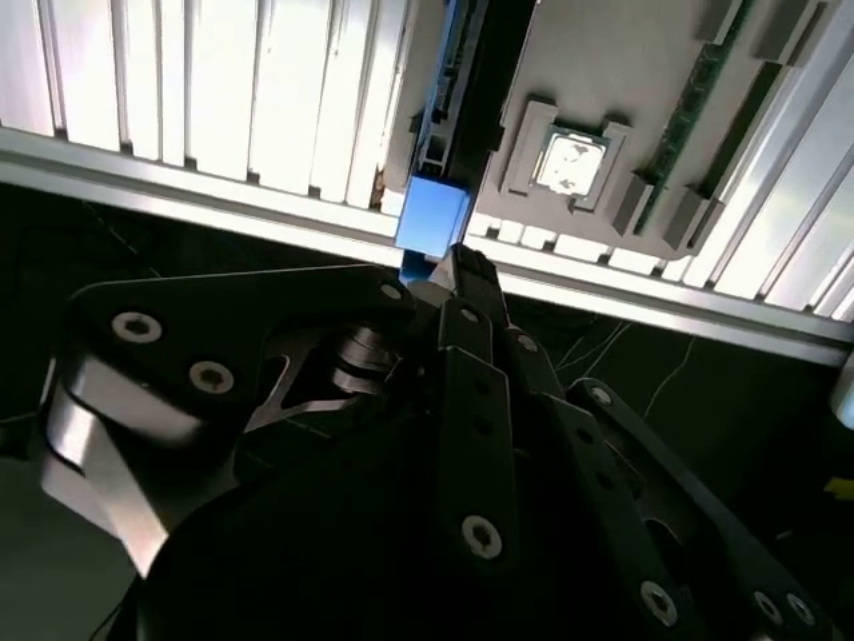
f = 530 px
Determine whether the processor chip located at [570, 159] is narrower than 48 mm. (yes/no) Yes
